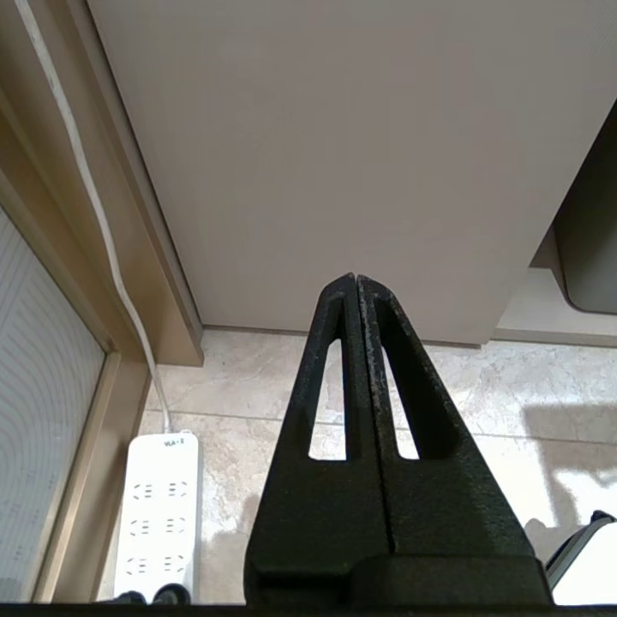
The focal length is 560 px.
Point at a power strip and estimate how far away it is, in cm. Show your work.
Pixel: (158, 513)
Edges: (120, 515), (200, 519)
Size in pixels = √((200 − 120)² + (519 − 515)²) = 80 px
True size ≈ 9.7 cm
Distance = focal length × true size / size in pixels = 560 × 9.7 / 80 = 67.9 cm
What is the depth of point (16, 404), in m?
0.511
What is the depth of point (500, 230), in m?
0.585
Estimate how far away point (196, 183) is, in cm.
56.2
